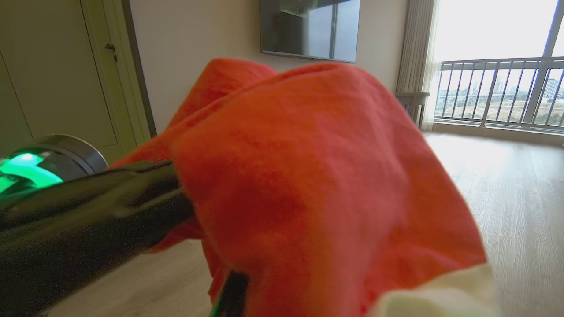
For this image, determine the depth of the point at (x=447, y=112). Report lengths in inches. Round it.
It's 123in away.

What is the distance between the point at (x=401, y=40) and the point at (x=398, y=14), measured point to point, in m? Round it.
Estimated: 0.36m.

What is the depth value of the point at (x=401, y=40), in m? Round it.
Approximately 3.03m.

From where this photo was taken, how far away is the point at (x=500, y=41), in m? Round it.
I'd say 2.55m.

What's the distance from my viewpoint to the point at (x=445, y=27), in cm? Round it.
Looks like 289cm.

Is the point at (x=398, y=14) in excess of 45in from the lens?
yes

